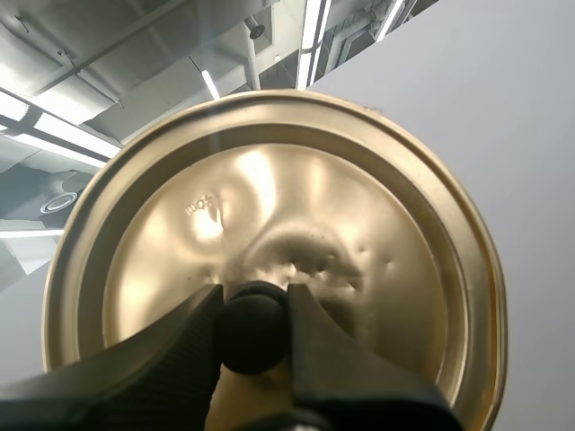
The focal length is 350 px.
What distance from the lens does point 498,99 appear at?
462mm

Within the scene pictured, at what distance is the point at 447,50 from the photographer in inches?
19.20

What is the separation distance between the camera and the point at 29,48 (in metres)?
1.32

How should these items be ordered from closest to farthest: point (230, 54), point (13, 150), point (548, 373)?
point (548, 373) → point (13, 150) → point (230, 54)

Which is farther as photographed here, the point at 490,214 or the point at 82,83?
the point at 82,83

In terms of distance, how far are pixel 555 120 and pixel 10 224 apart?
214.3cm

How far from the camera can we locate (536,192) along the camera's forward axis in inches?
16.82

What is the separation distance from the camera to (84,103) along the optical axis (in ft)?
5.59

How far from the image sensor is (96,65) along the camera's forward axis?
1.54 m

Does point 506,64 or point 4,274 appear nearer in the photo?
point 506,64

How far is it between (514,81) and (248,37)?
1645 mm

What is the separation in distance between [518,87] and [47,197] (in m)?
2.08

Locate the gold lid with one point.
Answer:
(341, 216)

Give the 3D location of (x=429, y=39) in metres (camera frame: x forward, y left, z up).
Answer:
(0.495, -0.193, 0.250)

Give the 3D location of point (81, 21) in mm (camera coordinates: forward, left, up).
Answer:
(1310, 806, 734)

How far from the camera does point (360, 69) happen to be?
488 mm

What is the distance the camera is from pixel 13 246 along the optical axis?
1.65m

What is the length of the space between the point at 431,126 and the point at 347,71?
5.52 inches
